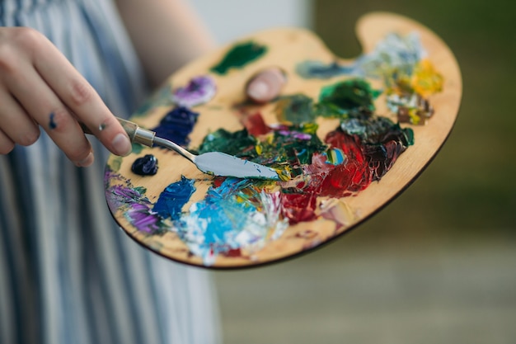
### Based on this photo, what's the distance between the green paint blob located at (347,98) and the artist palette located at (293,137)? (Unit: centimeters) Digits only.
8

### the green paint blob located at (347,98) further than 40 centimetres from cam
Yes

### What depth does the camera see the artist palette located at (293,137) at? (Unit: centimeters) Digits only.
66

### I'd like the distance from the camera to the surface at (307,108). (Unit: centimeters) Digits only.
70

### farther from camera: the surface at (196,179) than the surface at (7,291)?
No

### From the camera, how far is the surface at (288,49)? (Unit: centimeters) Digits only.
80

### Judging from the image, how far is the surface at (307,108) from the surface at (288,49)? (Unit: centimeters) Digits only.
11

